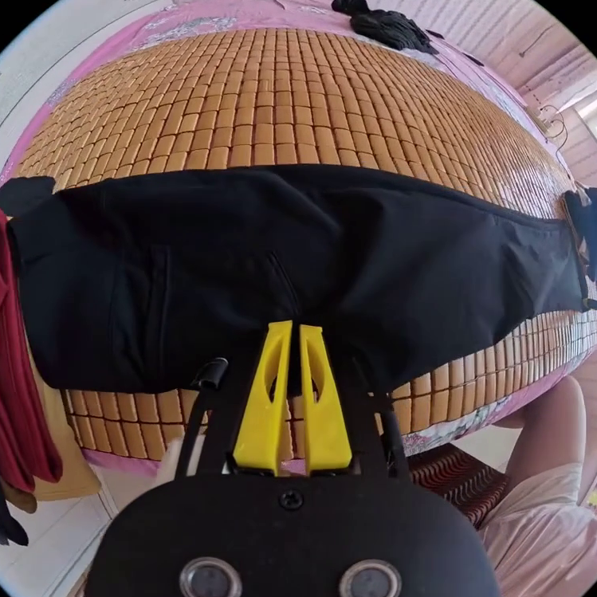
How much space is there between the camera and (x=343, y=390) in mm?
80

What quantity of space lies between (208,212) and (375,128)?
0.246 metres

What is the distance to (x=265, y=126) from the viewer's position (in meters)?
0.222

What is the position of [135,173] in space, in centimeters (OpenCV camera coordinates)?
(-18.0, -14.5, 19.2)

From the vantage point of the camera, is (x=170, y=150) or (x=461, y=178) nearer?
(x=170, y=150)

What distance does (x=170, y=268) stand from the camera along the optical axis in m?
0.167

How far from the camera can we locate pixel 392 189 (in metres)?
0.200

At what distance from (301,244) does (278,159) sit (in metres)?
0.107

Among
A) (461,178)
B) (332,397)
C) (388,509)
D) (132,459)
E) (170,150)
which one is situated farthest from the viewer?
(461,178)

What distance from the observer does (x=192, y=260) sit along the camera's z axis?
0.170m

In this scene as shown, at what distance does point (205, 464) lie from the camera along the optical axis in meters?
0.051

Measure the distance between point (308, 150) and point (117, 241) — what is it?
8.39 inches

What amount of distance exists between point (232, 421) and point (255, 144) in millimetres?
258

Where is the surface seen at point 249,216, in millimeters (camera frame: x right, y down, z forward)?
(-40, -69, 179)

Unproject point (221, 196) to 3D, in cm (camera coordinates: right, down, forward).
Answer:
(-6.5, -8.8, 17.6)

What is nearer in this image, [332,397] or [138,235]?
[332,397]

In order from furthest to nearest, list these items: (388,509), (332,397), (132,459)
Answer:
(132,459)
(332,397)
(388,509)

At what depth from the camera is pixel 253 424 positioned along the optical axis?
0.066 metres

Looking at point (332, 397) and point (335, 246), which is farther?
point (335, 246)

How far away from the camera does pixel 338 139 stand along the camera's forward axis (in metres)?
0.230

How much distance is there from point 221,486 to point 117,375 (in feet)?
0.565

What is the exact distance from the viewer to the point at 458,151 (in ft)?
0.891

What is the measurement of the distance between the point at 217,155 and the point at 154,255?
12.7cm
